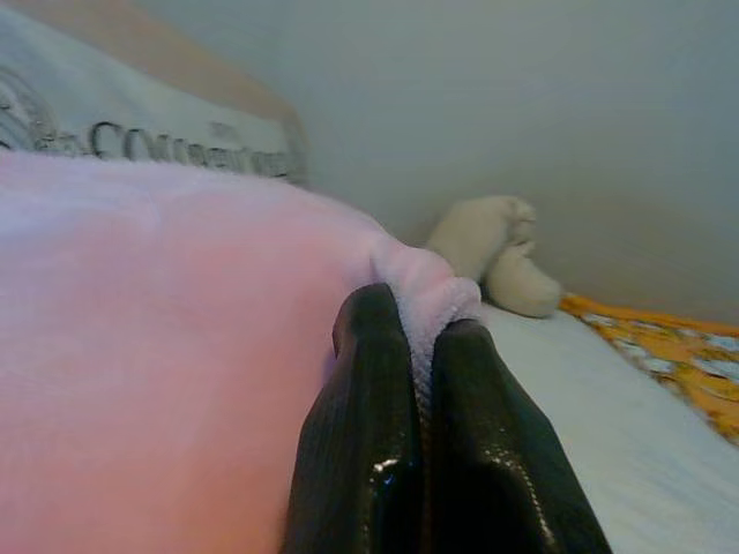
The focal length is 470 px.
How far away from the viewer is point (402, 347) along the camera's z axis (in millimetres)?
72

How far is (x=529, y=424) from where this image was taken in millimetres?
63

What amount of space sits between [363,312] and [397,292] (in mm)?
11

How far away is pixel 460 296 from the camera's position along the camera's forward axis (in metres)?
0.09

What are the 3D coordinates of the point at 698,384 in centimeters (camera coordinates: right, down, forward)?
(60.7, 20.8, 87.4)

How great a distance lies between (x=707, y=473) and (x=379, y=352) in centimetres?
72.0

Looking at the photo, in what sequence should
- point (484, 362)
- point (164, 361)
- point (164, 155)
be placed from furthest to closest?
point (164, 155) > point (164, 361) > point (484, 362)

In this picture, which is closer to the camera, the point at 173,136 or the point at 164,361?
the point at 164,361

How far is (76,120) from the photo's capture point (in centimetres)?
44.2

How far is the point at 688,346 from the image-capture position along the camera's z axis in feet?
3.59

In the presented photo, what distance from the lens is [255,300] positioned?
112 mm

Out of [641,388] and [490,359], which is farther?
[641,388]

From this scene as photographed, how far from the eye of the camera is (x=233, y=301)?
11.3 cm

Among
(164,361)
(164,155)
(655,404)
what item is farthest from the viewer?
(655,404)

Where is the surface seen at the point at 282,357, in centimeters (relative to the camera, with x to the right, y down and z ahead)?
(-1.9, 1.8, 10.0)

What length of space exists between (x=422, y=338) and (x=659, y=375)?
995mm

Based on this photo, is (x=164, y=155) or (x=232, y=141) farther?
(x=232, y=141)

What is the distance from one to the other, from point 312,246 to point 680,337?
4.291ft

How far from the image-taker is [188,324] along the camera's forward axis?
0.11 metres

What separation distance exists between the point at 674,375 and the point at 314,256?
1.00 meters

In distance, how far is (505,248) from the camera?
1.18 meters

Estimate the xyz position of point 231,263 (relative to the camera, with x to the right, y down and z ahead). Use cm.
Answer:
(-3.5, -0.2, 12.1)
